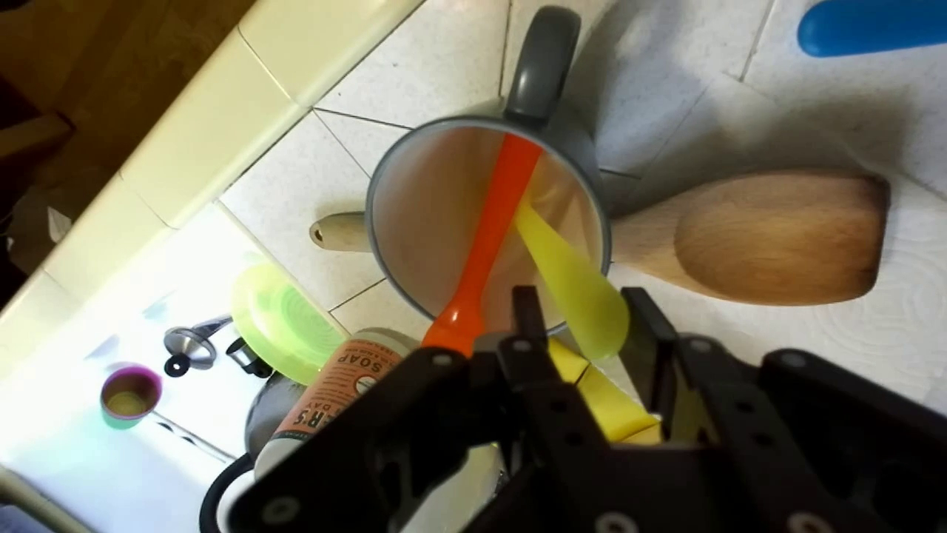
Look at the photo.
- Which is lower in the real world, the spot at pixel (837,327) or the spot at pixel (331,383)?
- the spot at pixel (837,327)
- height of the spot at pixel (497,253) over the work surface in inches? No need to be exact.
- about 3 inches
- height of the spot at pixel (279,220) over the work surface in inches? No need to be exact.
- about 0 inches
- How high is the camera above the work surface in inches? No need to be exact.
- about 11 inches
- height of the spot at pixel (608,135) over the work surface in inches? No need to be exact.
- about 0 inches
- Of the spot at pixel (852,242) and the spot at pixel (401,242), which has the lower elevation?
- the spot at pixel (852,242)
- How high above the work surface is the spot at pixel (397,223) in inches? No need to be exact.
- about 4 inches
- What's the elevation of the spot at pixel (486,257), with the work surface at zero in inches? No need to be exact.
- about 3 inches
